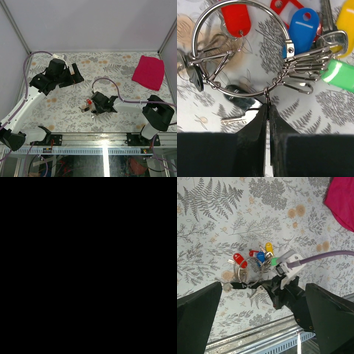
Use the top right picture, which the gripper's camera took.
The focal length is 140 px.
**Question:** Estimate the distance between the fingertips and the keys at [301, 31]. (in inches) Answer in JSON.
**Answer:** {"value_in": 3.1}

